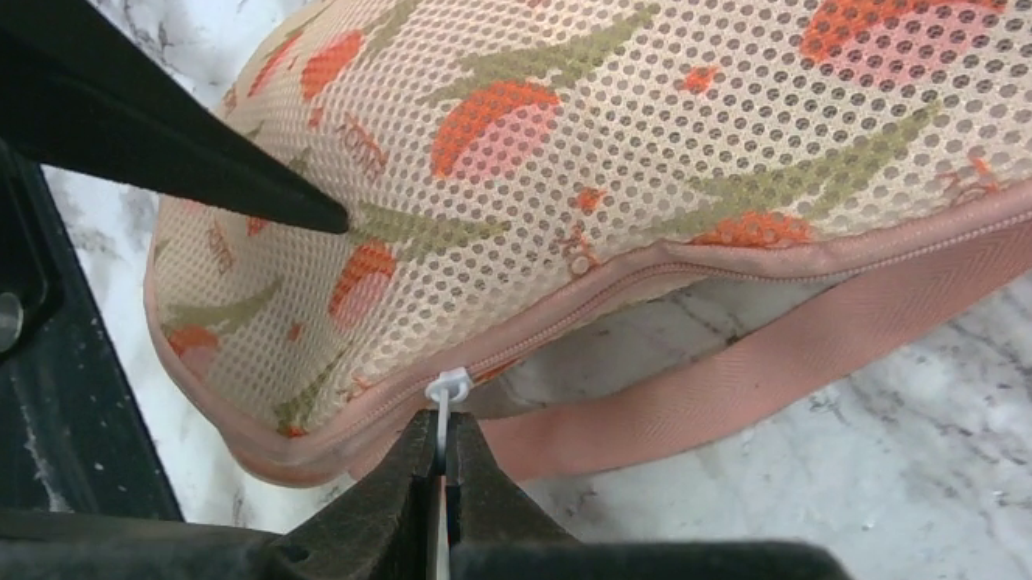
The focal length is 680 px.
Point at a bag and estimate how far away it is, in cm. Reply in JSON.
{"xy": [591, 132], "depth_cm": 13.4}
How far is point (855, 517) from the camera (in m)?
0.163
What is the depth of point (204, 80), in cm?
29.5
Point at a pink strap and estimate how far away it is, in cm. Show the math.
Location: (878, 311)
Endpoints: (803, 305), (833, 380)
Apparent size = sqrt((833 - 803)^2 + (380 - 305)^2) = 81 px
True size ≈ 2.0 cm
Distance = focal length * true size / apparent size = 680 * 2.0 / 81 = 16.8 cm
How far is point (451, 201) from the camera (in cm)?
14.3
